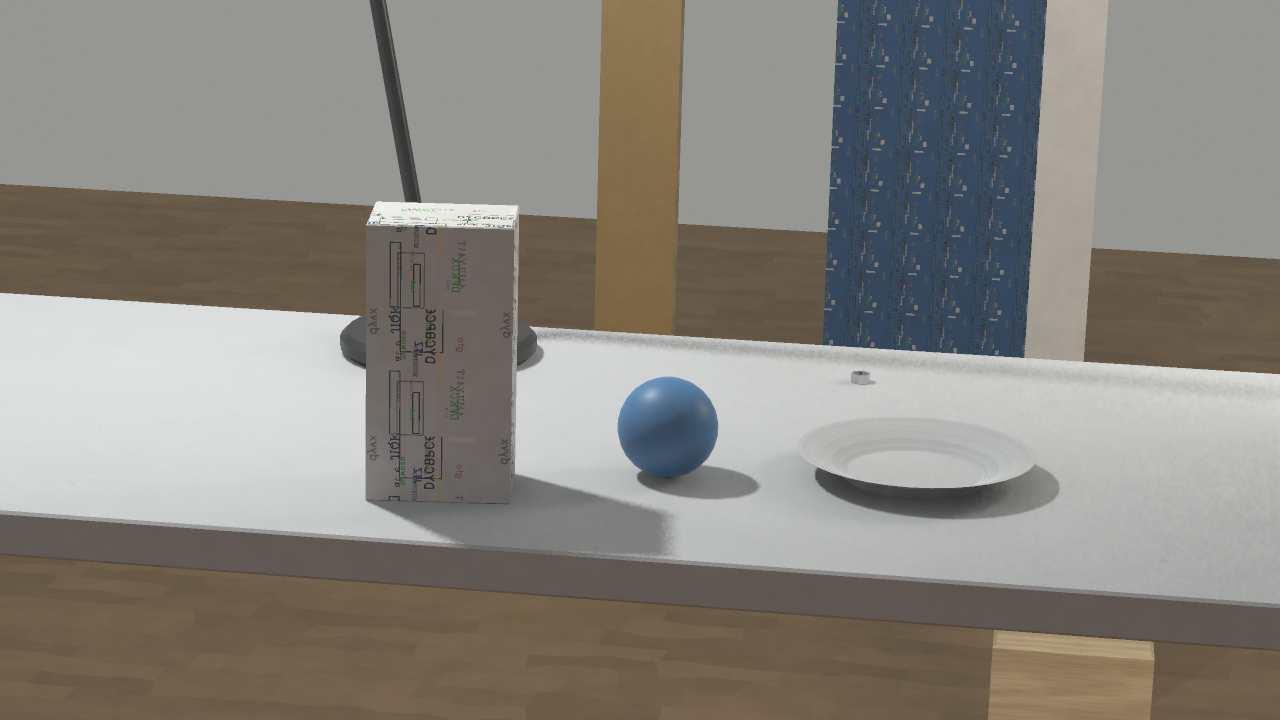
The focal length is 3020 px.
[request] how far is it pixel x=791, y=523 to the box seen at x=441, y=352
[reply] 0.25 meters
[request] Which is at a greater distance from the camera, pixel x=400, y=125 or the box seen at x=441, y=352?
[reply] pixel x=400, y=125
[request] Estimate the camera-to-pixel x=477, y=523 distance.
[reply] 1.90 meters
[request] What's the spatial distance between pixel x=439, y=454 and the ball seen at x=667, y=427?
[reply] 0.15 meters
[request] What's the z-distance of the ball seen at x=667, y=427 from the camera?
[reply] 1.96 meters
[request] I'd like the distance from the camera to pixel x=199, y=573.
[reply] 4.44 meters
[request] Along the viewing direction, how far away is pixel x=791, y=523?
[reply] 1.92 meters
